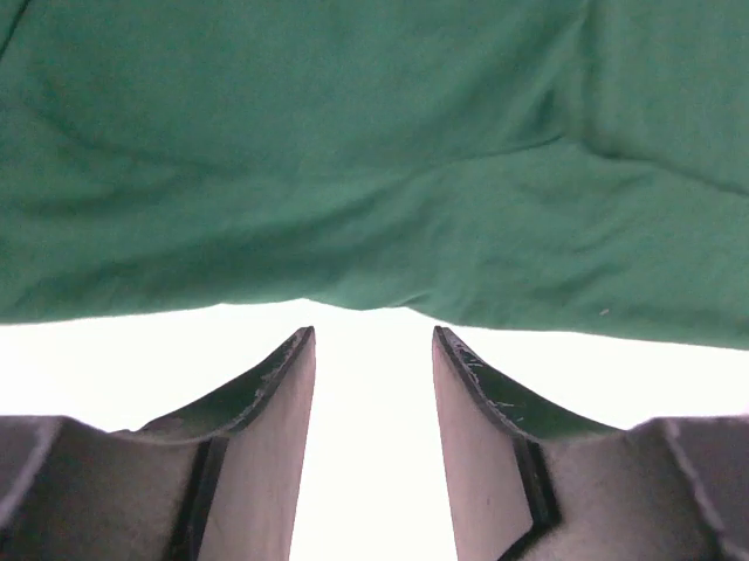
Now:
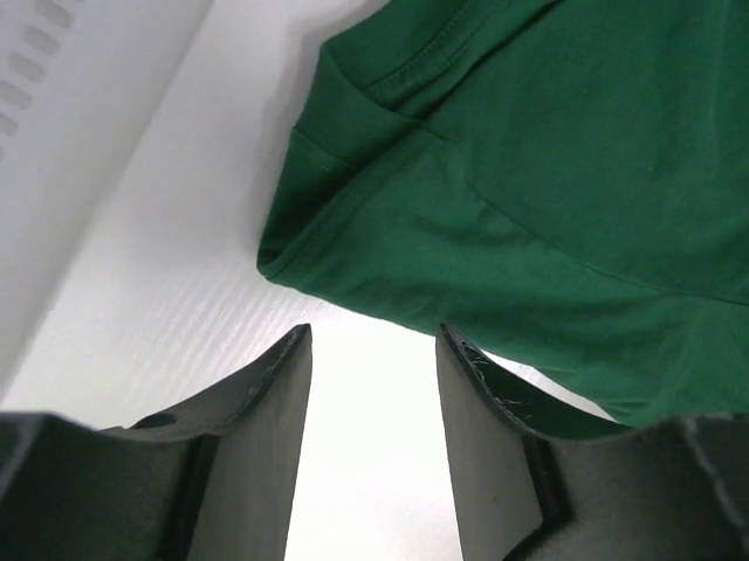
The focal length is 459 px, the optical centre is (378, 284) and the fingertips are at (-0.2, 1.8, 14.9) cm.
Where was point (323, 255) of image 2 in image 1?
out of view
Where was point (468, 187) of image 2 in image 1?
[91, 149]
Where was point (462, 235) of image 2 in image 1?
[110, 200]
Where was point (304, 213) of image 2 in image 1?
out of view
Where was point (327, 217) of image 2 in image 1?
out of view
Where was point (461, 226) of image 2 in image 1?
[107, 190]
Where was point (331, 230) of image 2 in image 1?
out of view
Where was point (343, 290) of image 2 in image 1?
[9, 306]
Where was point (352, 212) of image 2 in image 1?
out of view
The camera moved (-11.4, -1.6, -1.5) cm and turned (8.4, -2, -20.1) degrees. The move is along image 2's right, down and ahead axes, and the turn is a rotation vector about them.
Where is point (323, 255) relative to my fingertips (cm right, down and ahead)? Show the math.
Match in image 1: out of view, so can't triangulate
Depth ≈ 16.8 cm
Right of the camera = (x − centre x) × depth ÷ focal length = (323 − 378) × 16.8 ÷ 459 = -2.0 cm
Down from the camera = (y − centre y) × depth ÷ focal length = (255 − 284) × 16.8 ÷ 459 = -1.1 cm
Offset = (right, down, depth) − fingertips = (-2.0, -1.1, 16.8) − (-0.2, 1.8, 14.9) = (-1.8, -2.9, 1.9) cm
Between the fingers? no
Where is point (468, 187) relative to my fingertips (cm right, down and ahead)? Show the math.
Match in image 1: (91, 149)
Lens distortion: small
Without the rotation = (91, 149) rotated by (-8.4, 2, 20.1) degrees = (173, 139)
Disparity in x = 173 − 468 = -295 px
Pixels from centre = 173 − 378 = -205 px
Depth = (focal length × move right − pixels from centre × move ahead) ÷ disparity = (459 × (-11.4) − (-205) × (-1.5)) ÷ (-295) = (-5232.6 − 307.5) ÷ (-295) = -5540.1 ÷ (-295) = 18.8 cm
Right of the camera = (x − centre x) × depth ÷ focal length = (468 − 378) × 18.8 ÷ 459 = 3.7 cm
Down from the camera = (y − centre y) × depth ÷ focal length = (187 − 284) × 18.8 ÷ 459 = -4.0 cm
Offset = (right, down, depth) − fingertips = (3.7, -4.0, 18.8) − (-0.2, 1.8, 14.9) = (3.9, -5.8, 3.9) cm
Between the fingers? no
